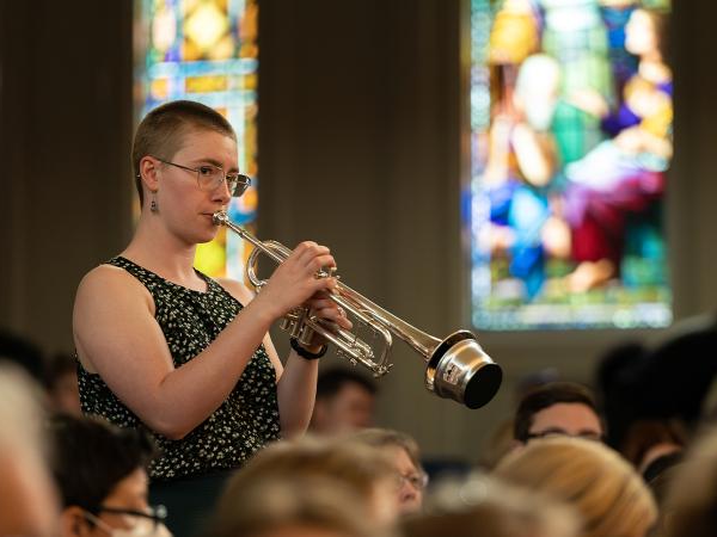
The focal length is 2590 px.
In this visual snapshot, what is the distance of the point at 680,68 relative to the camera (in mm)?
15578

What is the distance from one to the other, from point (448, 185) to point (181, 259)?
11.2 meters

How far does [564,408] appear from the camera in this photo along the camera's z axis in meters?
6.77

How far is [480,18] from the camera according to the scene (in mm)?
16335

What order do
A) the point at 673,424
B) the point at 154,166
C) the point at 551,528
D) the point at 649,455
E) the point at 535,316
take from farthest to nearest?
the point at 535,316
the point at 673,424
the point at 649,455
the point at 154,166
the point at 551,528

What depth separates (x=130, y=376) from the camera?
182 inches

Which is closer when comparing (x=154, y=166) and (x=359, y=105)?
(x=154, y=166)

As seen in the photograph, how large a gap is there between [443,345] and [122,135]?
38.7 feet

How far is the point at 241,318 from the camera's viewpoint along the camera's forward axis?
15.2 ft

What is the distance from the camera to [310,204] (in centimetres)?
1650

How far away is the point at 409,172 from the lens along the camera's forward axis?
16.2 metres

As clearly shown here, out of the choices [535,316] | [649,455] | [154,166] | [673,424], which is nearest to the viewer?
[154,166]

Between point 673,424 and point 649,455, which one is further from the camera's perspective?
point 673,424

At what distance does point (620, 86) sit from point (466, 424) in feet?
7.60

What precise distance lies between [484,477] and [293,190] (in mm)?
13760

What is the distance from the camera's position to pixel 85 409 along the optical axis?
16.2 feet

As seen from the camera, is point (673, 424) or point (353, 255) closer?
point (673, 424)

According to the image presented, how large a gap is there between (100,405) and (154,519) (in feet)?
3.32

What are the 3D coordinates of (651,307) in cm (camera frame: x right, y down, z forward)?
(179, 24, 1578)

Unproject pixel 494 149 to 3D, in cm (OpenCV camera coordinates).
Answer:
(85, -75, 1632)

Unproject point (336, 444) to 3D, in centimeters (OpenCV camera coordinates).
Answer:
(-3, 20, 296)

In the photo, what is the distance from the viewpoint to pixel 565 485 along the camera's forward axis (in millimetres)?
3206

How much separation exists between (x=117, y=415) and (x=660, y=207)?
1135 centimetres
